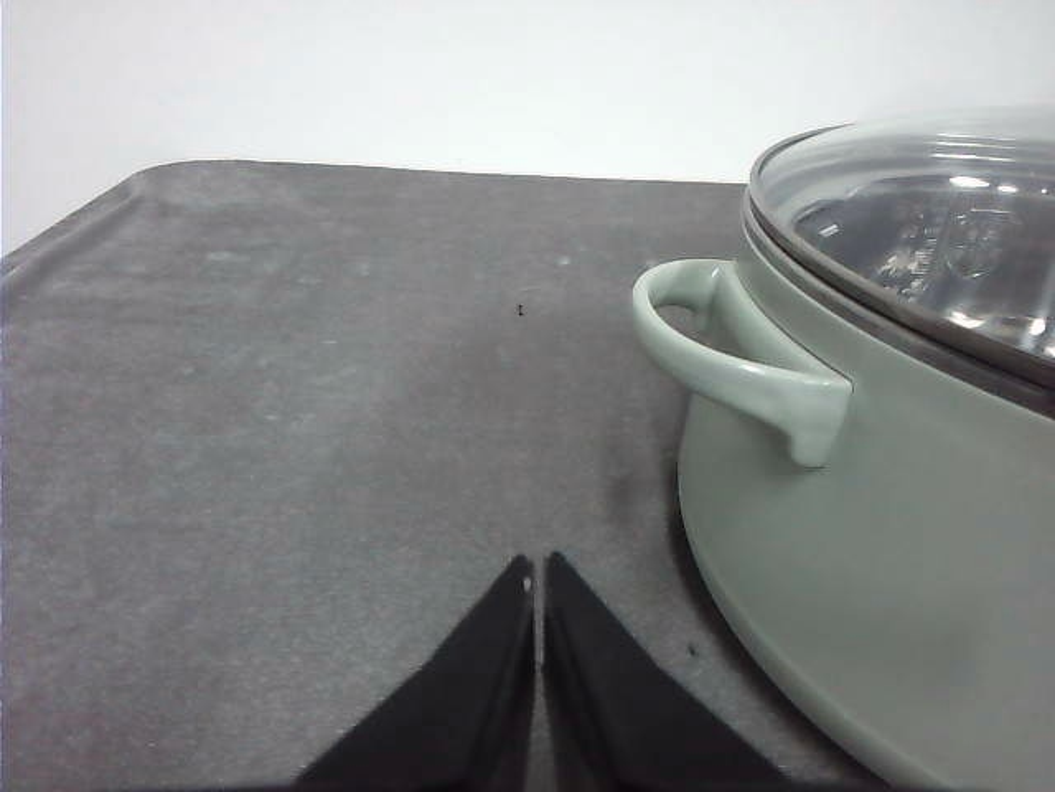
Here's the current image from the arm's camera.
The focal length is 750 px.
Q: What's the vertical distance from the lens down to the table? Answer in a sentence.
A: The camera is at 0.213 meters.
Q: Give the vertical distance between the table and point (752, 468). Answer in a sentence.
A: Its height is 0.084 meters.
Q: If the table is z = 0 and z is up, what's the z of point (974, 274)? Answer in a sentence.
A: Its height is 0.092 meters.
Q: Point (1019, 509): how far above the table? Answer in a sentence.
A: It's 0.118 meters up.
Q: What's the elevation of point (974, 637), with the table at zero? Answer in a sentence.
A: It's 0.085 meters up.
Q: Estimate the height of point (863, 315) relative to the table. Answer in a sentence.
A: It's 0.140 meters up.
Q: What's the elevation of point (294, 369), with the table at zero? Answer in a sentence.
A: Its height is 0.000 meters.
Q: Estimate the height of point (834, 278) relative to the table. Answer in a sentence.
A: It's 0.143 meters up.
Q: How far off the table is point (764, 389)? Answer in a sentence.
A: It's 0.122 meters up.
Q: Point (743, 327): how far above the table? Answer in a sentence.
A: Its height is 0.120 meters.
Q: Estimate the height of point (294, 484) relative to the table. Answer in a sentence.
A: It's 0.000 meters up.
